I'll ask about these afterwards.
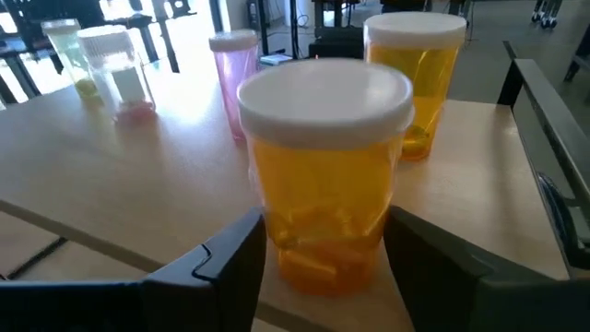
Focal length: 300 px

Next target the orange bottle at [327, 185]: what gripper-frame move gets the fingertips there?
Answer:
left: 0.4 centimetres, up: 2.5 centimetres, back: 2.7 centimetres
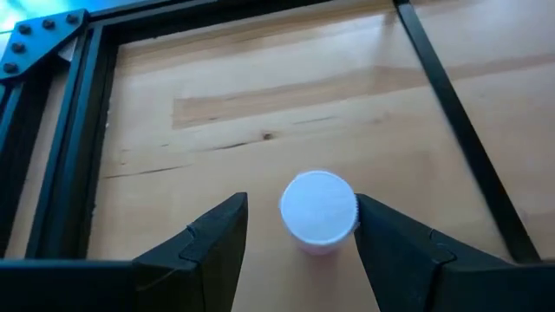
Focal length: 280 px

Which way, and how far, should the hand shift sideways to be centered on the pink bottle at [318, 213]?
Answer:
right: 0.4 centimetres
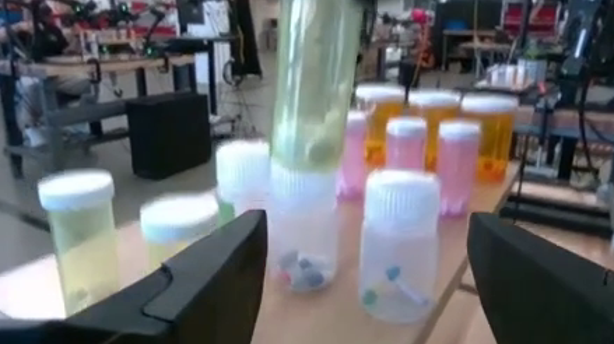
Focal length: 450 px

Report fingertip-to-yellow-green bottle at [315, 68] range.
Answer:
approx. 5.0 centimetres
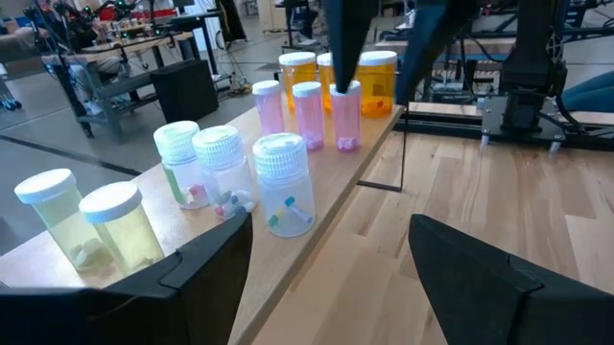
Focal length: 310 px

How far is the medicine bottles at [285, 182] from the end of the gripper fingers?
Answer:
approx. 8.1 centimetres
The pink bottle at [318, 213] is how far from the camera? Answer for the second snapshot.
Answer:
approx. 9.8 centimetres
